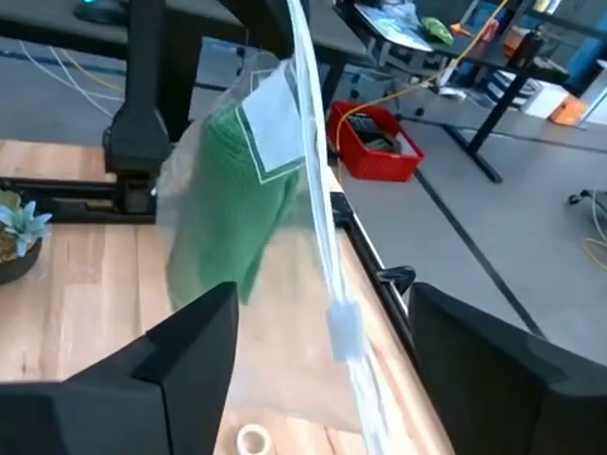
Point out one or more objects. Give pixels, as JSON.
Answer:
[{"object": "clear plastic bag", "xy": [254, 139]}]

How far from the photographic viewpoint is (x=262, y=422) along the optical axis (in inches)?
17.89

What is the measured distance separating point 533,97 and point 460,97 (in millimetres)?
900

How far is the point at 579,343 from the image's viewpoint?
2.079 meters

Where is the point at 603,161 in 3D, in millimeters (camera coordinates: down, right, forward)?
(-684, 3092, 4311)

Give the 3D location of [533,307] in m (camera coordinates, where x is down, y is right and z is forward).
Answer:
(0.421, 1.197, 2.171)

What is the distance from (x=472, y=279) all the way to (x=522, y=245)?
660 millimetres

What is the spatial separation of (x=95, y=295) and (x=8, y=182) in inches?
7.83

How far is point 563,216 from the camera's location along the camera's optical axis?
308.0 centimetres

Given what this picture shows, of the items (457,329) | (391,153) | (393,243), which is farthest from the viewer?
(391,153)

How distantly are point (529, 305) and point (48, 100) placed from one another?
2.659 m

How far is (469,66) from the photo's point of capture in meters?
4.309

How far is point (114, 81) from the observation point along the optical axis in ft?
7.495

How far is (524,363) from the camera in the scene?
6.5 centimetres

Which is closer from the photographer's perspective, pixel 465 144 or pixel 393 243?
pixel 393 243

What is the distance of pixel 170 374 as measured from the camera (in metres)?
0.061

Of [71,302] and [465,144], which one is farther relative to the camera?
[465,144]

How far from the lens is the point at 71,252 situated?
20.99 inches
